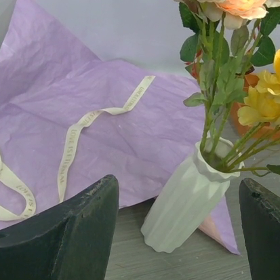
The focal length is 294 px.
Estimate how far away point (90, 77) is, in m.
0.738
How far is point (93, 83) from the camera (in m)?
0.728
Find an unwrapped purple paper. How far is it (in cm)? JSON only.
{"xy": [64, 96], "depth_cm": 66.6}
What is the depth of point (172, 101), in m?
0.806
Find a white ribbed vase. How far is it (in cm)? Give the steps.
Location: (185, 201)
Endpoints: (164, 186), (205, 217)
Size in pixels = √((205 - 164)² + (217 - 186)²) = 51 px
Physical size ≈ 7.5 cm
Depth = focal length · physical size / size in pixels = 294 · 7.5 / 51 = 43.2 cm
